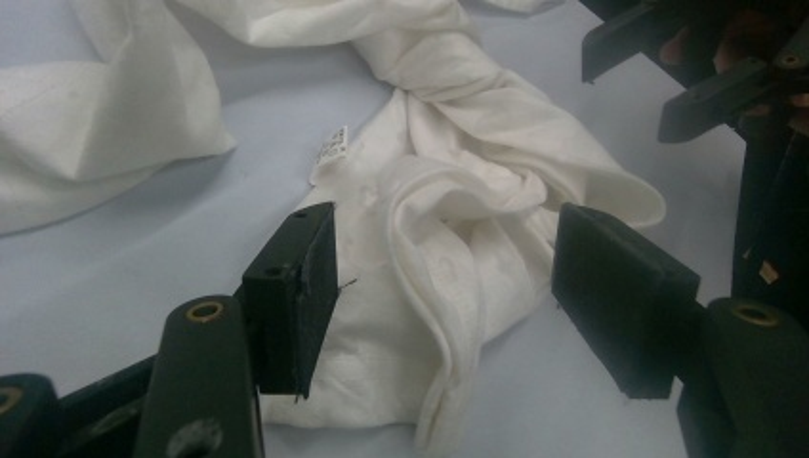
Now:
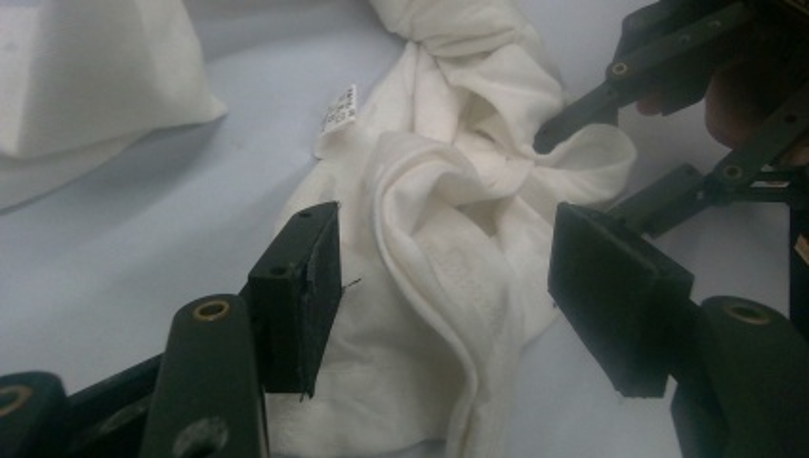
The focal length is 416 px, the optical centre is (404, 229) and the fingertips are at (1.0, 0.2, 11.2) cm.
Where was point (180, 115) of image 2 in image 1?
[200, 148]
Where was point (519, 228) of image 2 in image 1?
[490, 247]
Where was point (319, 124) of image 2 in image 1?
[314, 158]
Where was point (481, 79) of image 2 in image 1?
[471, 117]
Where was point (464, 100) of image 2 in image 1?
[455, 135]
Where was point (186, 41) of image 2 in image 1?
[208, 90]
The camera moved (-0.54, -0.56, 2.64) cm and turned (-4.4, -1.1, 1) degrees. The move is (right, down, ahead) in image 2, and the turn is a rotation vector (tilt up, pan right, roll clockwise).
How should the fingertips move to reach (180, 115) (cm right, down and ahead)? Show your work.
Match in image 1: (200, 148)
Lens distortion: small
With the camera's turn undone = (200, 148) rotated by (4.4, 1.1, -1) degrees = (205, 119)
Disparity in x = 205 - 180 = 25 px
Pixels from centre = 205 - 404 = -199 px
Depth = (focal length × move right - pixels from centre × move ahead) / disparity = (416 × (-0.54) - (-199) × 2.64) / 25 = (-224.64 - (-525.36)) / 25 = 300.72 / 25 = 12.0 cm
Right of the camera = (x - centre x) × depth / focal length = (180 - 404) × 12.0 / 416 = -6.5 cm
Down from the camera = (y - centre y) × depth / focal length = (115 - 229) × 12.0 / 416 = -3.3 cm
Offset = (right, down, depth) - fingertips = (-6.5, -3.3, 12.0) - (1.0, 0.2, 11.2) = (-7.5, -3.5, 0.8) cm
Between the fingers? no
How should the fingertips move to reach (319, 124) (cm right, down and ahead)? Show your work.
Match in image 1: (314, 158)
Lens distortion: small
With the camera's turn undone = (314, 158) rotated by (4.4, 1.1, -1) degrees = (319, 127)
Disparity in y = 127 - 124 = 3 px, too small to triangulate
Estimated depth ≈ 15.7 cm
Right of the camera = (x - centre x) × depth / focal length = (319 - 404) × 15.7 / 416 = -3.2 cm
Down from the camera = (y - centre y) × depth / focal length = (124 - 229) × 15.7 / 416 = -4.0 cm
Offset = (right, down, depth) - fingertips = (-3.2, -4.0, 15.7) - (1.0, 0.2, 11.2) = (-4.2, -4.2, 4.5) cm
Between the fingers? no
